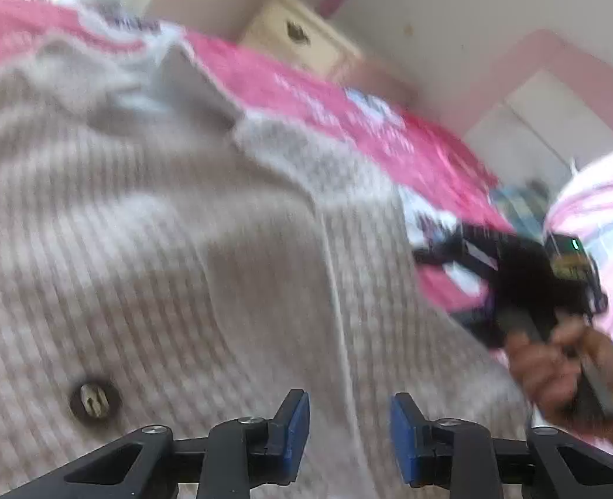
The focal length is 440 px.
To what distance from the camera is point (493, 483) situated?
0.070m

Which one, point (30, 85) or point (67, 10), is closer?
point (30, 85)

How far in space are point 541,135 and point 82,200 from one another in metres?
1.305

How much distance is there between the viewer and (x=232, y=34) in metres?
1.608

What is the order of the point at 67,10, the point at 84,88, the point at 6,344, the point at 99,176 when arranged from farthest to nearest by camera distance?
the point at 67,10, the point at 84,88, the point at 99,176, the point at 6,344

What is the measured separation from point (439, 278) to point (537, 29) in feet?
4.020

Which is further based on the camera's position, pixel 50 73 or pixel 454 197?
pixel 454 197

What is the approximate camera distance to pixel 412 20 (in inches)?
61.79

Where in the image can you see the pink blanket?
(349, 107)

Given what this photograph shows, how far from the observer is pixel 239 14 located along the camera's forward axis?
1557mm

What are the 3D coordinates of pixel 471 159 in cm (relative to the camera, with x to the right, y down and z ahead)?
(48.9, -28.3, 125.5)

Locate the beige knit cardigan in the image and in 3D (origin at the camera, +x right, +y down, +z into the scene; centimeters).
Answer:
(115,265), at (-10.6, 0.7, 22.9)

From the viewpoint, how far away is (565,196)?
881mm

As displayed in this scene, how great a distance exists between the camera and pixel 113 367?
7.96 inches

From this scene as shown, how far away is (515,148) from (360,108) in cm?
59.9

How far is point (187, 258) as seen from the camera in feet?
0.839

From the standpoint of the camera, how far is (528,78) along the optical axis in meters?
1.249

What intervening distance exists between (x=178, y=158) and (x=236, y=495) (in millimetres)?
322

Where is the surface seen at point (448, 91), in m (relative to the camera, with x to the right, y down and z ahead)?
(0.504, -0.589, 1.491)
